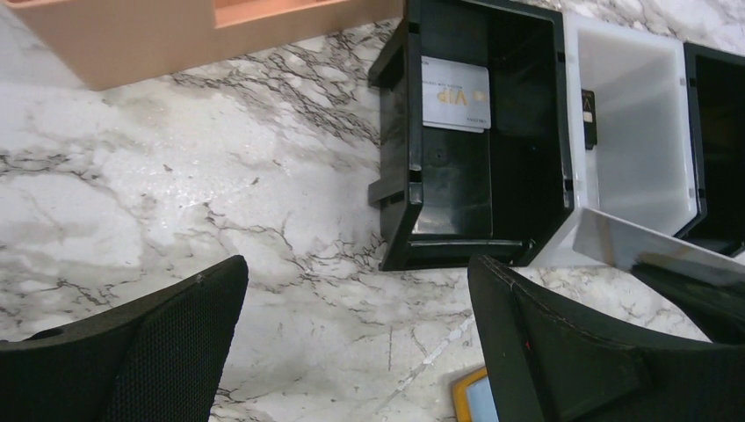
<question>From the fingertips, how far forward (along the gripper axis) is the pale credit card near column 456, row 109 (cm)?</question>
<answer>Around 18.5 centimeters</answer>
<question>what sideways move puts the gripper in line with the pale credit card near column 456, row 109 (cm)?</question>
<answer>7.5 centimeters right</answer>
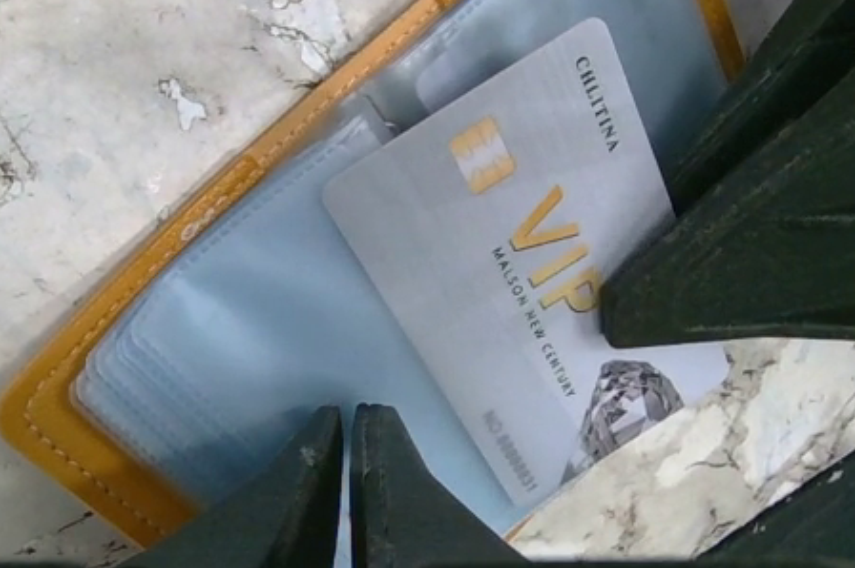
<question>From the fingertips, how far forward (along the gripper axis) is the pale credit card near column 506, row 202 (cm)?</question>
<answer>Around 2.7 centimeters</answer>
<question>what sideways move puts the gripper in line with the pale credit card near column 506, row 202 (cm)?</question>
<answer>2.8 centimeters right</answer>
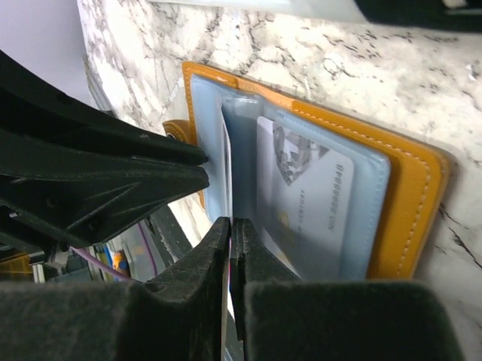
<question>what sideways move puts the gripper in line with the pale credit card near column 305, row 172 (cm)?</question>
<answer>2.7 centimeters right</answer>
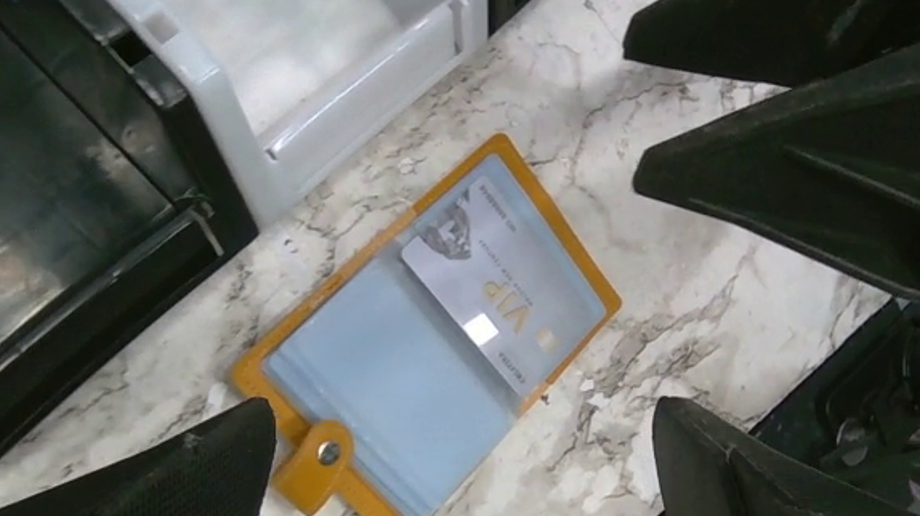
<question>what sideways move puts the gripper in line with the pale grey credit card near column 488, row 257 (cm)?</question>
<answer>0.4 centimeters right</answer>
